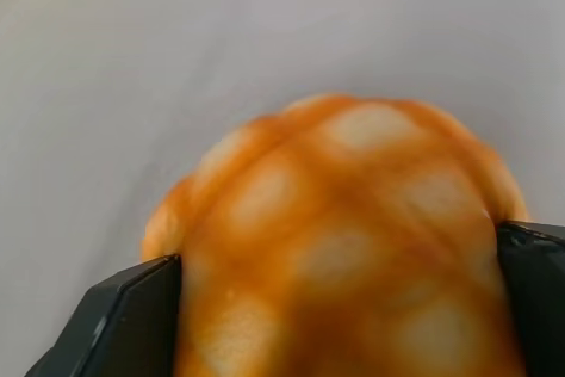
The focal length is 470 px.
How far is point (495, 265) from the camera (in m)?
0.085
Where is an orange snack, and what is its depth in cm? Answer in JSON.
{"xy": [352, 290], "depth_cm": 7.6}
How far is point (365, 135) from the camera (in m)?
0.087
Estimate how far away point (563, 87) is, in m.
0.122
